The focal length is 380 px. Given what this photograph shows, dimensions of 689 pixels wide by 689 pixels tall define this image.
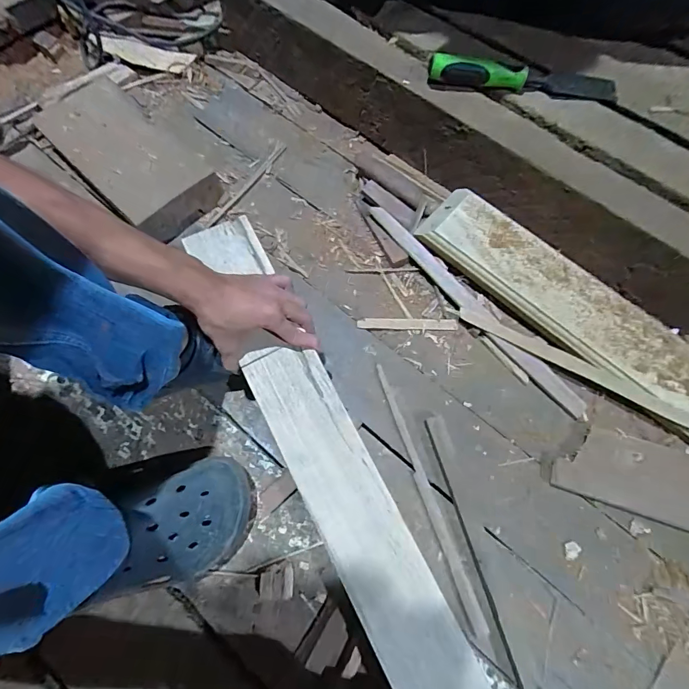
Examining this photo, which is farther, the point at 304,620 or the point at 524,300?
the point at 524,300

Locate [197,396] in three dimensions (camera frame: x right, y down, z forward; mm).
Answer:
(-197, 70, 513)

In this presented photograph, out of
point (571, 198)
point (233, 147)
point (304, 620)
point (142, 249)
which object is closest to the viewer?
point (142, 249)

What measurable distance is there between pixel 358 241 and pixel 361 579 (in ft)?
1.467

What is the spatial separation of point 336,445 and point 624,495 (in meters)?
0.352

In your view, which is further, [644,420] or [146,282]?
[644,420]

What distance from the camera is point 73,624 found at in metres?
0.423

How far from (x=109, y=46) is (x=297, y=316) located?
0.675m

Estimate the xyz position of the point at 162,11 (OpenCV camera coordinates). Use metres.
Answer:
(-0.348, -0.638, 0.734)

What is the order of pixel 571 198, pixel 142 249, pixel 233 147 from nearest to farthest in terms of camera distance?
1. pixel 142 249
2. pixel 571 198
3. pixel 233 147

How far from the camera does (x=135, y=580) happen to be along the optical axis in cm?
39.7

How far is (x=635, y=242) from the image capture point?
1.521 ft

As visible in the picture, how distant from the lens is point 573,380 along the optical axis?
51.0cm

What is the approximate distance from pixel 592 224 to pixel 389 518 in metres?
0.435

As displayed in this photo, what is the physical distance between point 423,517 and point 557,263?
14.89 inches

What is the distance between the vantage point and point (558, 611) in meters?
0.430

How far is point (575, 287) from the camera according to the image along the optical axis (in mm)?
513

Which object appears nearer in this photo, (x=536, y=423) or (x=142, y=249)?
(x=142, y=249)

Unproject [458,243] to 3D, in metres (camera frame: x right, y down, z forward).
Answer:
(0.160, -0.142, 0.538)

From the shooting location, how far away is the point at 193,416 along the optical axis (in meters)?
0.503

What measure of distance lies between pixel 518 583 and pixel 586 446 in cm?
18.1

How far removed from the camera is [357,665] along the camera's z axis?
0.408 m

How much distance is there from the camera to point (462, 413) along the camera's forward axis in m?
0.502
